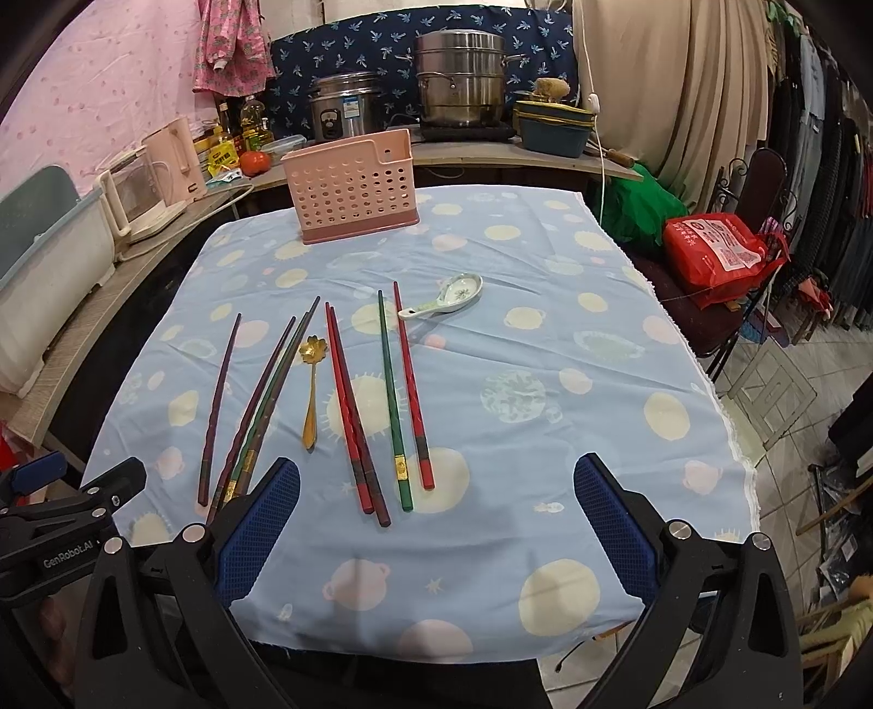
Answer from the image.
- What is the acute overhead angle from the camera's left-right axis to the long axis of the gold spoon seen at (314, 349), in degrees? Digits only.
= 83
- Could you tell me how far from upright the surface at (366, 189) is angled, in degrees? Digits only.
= 1
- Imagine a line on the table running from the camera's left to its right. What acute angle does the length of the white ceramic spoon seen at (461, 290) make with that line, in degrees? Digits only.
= 46
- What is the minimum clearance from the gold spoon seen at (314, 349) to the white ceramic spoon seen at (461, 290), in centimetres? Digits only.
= 7.7
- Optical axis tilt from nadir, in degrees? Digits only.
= 44
